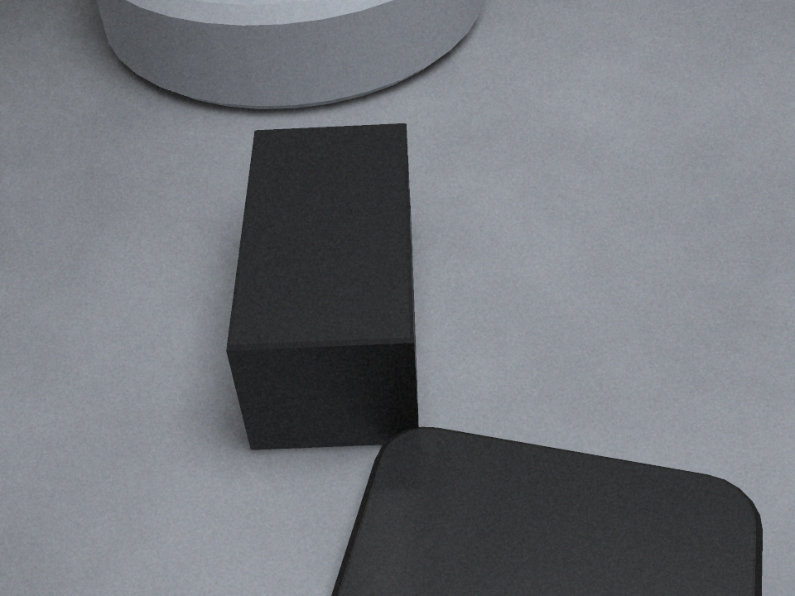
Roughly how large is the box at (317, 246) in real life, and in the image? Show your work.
Actual size ≈ 7.6 cm
Edge pixels: (313, 127), (324, 446)
Size in the image = √((324 - 313)² + (446 - 127)²) = 319 px
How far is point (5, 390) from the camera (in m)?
0.245
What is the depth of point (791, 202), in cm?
27.7
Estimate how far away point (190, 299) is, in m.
0.262
